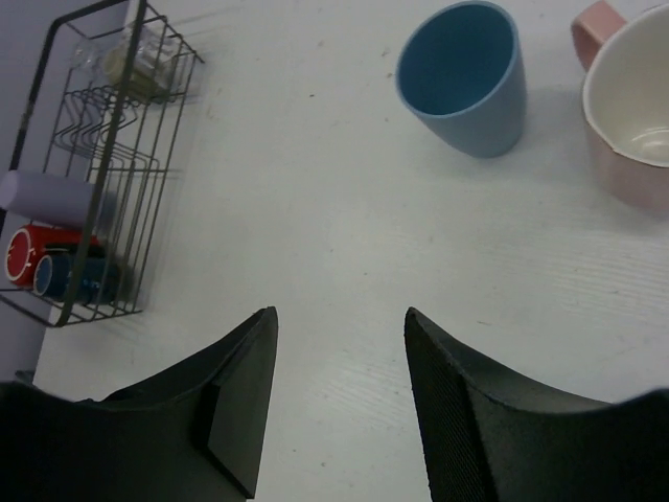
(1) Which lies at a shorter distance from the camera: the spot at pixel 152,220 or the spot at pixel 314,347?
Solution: spot at pixel 314,347
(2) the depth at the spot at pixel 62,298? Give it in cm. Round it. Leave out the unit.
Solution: 50
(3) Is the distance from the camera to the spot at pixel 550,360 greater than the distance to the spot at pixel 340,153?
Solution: No.
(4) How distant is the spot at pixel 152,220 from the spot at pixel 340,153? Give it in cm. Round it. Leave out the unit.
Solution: 31
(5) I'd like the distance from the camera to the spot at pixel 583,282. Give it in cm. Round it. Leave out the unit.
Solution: 29
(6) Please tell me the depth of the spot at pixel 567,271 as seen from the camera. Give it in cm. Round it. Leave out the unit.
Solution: 29
